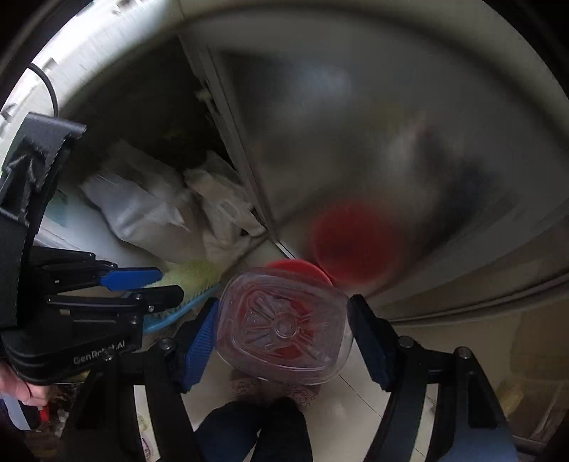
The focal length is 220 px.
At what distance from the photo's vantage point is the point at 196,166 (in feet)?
1.509

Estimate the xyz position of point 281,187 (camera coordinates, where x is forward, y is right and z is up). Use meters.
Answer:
(0.321, -0.007, 0.083)

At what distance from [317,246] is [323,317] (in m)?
0.282

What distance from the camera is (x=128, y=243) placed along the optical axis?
42.8 cm

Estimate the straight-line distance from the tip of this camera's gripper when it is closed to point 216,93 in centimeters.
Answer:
25.6

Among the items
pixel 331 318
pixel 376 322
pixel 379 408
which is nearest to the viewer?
pixel 376 322

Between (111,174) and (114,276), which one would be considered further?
(111,174)

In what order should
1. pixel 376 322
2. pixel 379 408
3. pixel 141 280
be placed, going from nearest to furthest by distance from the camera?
pixel 376 322, pixel 141 280, pixel 379 408

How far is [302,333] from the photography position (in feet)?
0.334

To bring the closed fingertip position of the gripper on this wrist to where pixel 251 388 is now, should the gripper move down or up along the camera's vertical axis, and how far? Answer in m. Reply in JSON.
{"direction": "down", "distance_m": 0.418}

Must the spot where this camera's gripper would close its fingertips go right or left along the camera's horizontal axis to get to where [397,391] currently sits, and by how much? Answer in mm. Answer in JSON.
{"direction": "right", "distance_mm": 31}

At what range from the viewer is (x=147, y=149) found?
1.118 feet

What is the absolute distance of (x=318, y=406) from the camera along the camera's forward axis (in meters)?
0.547

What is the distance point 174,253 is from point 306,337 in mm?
515

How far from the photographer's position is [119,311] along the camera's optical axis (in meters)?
0.095

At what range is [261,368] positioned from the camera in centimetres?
9.5

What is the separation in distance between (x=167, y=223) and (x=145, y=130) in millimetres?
203

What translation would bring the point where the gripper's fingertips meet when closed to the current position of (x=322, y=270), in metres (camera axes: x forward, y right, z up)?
(0.343, 0.081, -0.027)

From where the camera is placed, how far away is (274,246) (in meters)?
0.747

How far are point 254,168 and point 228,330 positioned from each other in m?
0.312

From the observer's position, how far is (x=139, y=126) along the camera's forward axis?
287 millimetres

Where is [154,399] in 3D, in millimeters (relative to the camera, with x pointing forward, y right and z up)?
(40, -37, -45)

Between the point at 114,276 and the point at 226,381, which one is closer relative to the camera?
the point at 114,276

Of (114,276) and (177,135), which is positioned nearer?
(114,276)

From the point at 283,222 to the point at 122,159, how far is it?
1.227 ft

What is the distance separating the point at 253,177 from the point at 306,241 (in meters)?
0.161

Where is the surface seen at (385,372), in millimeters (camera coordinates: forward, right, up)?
(58, 34, -44)
